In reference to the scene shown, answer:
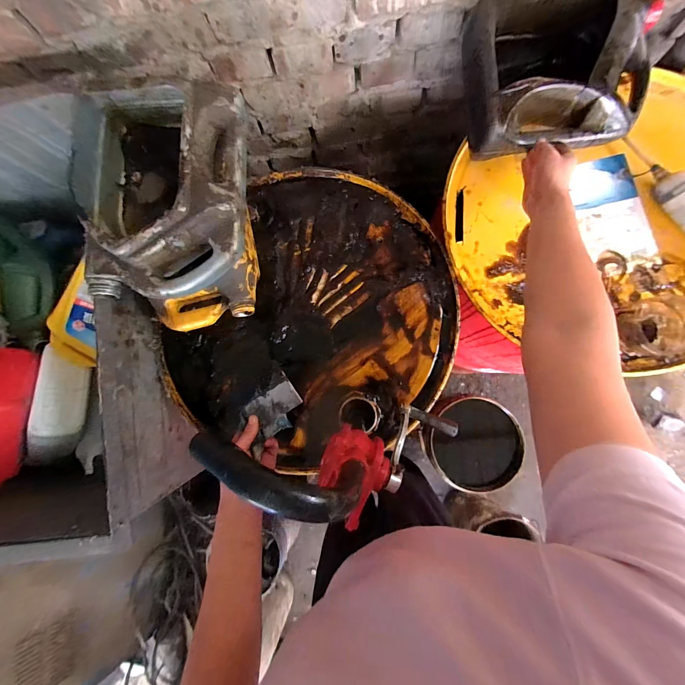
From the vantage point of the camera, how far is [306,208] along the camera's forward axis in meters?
0.587

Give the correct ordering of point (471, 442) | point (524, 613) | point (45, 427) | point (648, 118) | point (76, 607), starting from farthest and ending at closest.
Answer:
point (76, 607) → point (471, 442) → point (45, 427) → point (648, 118) → point (524, 613)

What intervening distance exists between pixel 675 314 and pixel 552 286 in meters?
0.340

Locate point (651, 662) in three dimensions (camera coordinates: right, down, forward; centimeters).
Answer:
(13.6, 14.1, 13.2)

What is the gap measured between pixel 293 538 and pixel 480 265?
1241 millimetres

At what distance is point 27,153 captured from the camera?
60.5cm

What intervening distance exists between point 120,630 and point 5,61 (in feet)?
5.440

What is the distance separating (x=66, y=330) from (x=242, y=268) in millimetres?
451

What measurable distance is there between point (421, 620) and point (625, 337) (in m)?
0.536

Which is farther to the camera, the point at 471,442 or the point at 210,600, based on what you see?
the point at 471,442

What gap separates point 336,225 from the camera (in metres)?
0.580

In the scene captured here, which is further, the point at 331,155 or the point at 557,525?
the point at 331,155

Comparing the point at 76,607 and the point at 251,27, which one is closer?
the point at 251,27

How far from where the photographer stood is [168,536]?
131.5cm

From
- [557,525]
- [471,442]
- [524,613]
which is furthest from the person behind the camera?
[471,442]

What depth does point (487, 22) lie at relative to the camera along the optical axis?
0.464m

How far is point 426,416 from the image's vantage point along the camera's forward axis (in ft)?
1.505

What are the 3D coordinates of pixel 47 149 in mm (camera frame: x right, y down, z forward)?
(-597, -390, 607)

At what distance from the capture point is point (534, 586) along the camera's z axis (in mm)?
186

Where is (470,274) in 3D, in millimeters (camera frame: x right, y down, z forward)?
(238, -125, 557)

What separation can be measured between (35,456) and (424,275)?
93.0cm

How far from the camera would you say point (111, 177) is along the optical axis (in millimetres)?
458

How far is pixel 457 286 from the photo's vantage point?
1.782 feet
